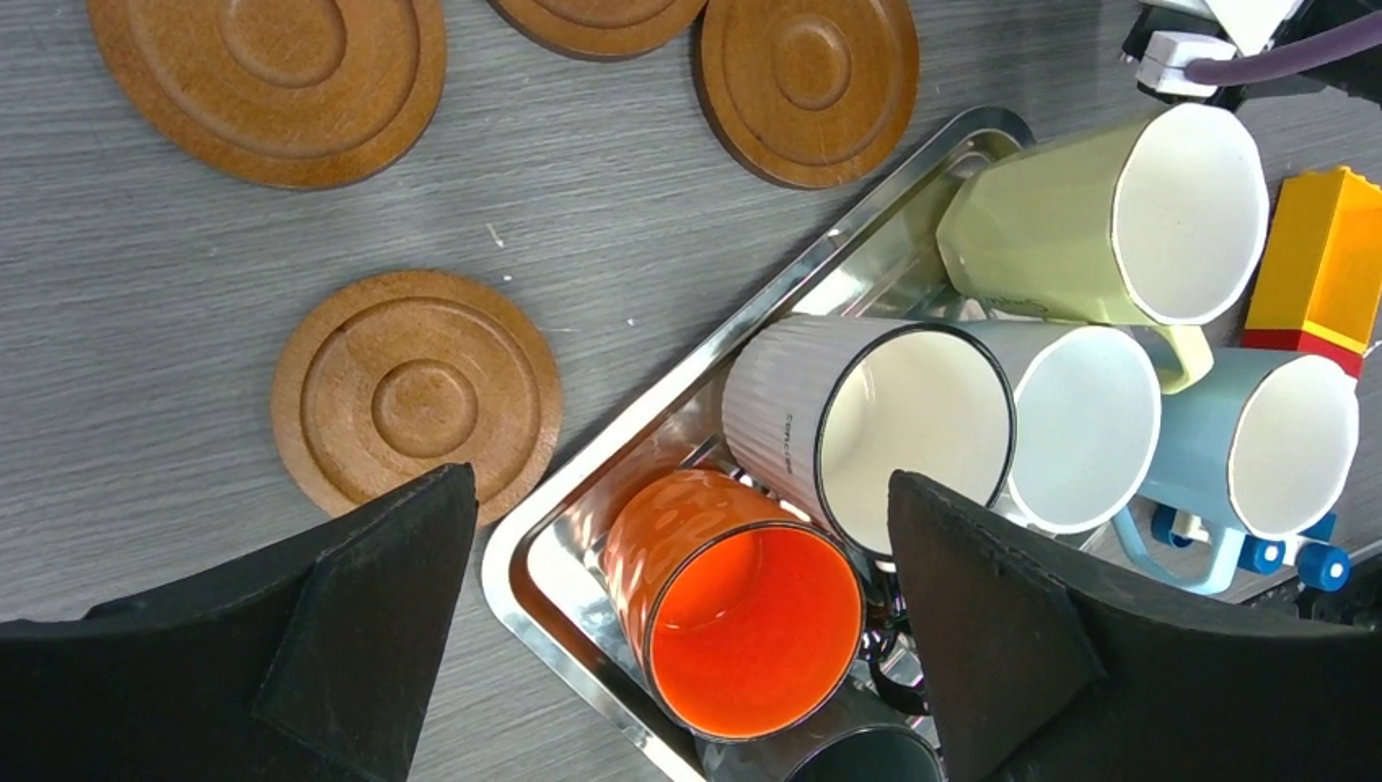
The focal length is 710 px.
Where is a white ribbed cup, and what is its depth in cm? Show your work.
Location: (781, 406)
Edge pixels: (723, 430), (1012, 443)
Span in pixels = √((1012 − 723)² + (443 − 430)²) = 289 px
Physical span ≈ 11.9 cm
Depth = focal length × physical span / span in pixels = 710 × 11.9 / 289 = 29.2 cm
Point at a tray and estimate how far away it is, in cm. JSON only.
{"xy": [848, 245], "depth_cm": 33.8}
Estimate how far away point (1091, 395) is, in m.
0.311
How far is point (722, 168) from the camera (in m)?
0.316
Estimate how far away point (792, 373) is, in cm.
27.0
